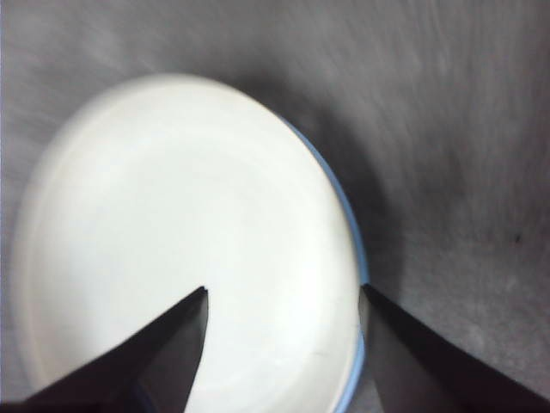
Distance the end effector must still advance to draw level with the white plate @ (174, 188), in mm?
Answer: 115
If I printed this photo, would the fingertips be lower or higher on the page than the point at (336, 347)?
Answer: Higher.
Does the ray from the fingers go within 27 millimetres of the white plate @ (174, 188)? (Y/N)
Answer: N.
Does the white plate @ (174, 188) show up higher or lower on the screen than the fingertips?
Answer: Higher.
